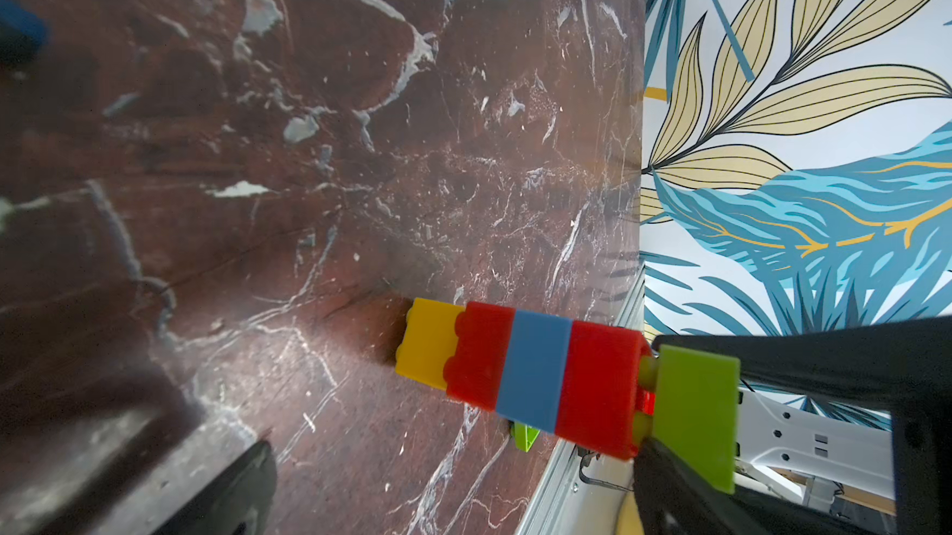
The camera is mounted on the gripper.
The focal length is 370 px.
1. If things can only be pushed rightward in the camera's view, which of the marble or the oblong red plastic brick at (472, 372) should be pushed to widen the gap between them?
the oblong red plastic brick
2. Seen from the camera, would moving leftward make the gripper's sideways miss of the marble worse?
no
